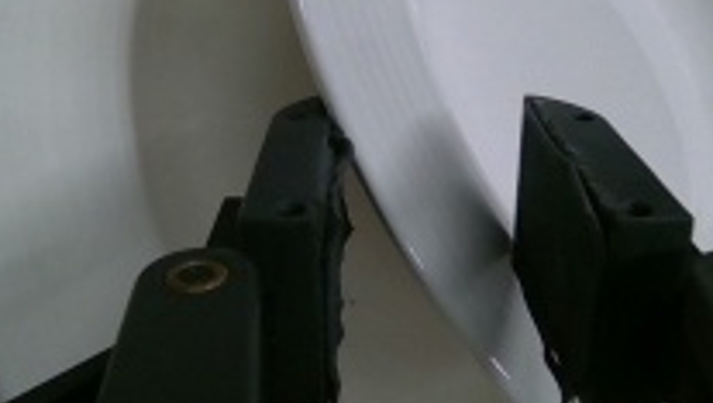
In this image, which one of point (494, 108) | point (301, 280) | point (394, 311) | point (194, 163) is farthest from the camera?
point (494, 108)

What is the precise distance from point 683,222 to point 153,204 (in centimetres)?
6.3

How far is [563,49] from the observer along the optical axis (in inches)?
7.27

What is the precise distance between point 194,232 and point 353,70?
1.19 inches

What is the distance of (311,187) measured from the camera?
8.0 cm

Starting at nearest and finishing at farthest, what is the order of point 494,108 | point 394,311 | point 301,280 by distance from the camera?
point 301,280 < point 394,311 < point 494,108

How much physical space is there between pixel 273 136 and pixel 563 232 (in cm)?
3.6

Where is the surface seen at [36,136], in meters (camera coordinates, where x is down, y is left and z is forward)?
(-0.008, 0.037, 0.088)

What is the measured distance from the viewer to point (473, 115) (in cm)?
16.0

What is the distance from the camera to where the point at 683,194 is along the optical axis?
0.655ft

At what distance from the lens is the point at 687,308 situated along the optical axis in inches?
2.75

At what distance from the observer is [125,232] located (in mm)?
93

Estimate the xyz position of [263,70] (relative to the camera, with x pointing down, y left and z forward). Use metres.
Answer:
(-0.022, 0.015, 0.122)

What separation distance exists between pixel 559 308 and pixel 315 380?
0.028 metres

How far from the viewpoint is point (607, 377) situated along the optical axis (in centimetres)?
7.8

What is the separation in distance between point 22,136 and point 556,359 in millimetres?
67

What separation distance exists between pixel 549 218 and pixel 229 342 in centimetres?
4.2

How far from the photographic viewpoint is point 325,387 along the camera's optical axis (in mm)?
84

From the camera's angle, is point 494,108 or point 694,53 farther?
point 694,53

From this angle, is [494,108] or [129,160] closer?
[129,160]

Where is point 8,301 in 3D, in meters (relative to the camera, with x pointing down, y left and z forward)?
(0.011, 0.037, 0.083)

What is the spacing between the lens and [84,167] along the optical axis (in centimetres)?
9.1

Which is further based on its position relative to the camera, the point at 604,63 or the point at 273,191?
the point at 604,63
